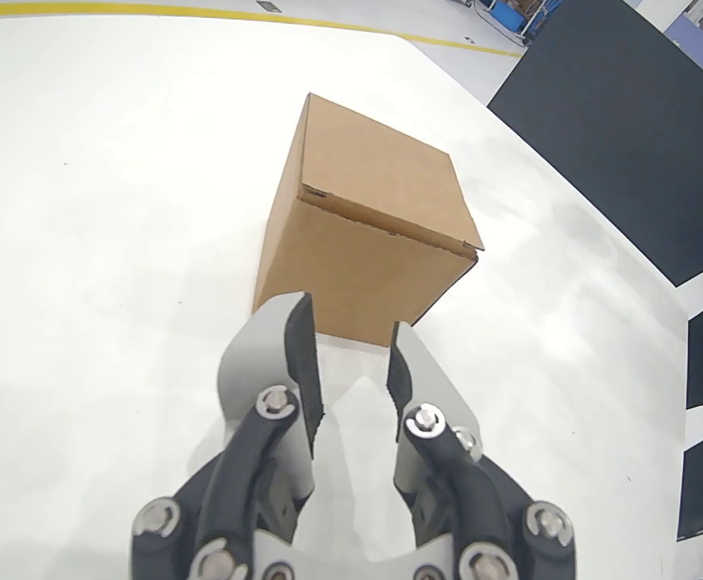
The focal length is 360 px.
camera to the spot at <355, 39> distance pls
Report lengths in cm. 50.5 centimetres
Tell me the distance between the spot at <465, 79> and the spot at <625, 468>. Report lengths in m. 3.737 metres
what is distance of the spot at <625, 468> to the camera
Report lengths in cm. 23.3 centimetres
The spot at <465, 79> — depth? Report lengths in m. 3.299 metres
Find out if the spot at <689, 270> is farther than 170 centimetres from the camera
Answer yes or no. no
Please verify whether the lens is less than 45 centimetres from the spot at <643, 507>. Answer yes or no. yes
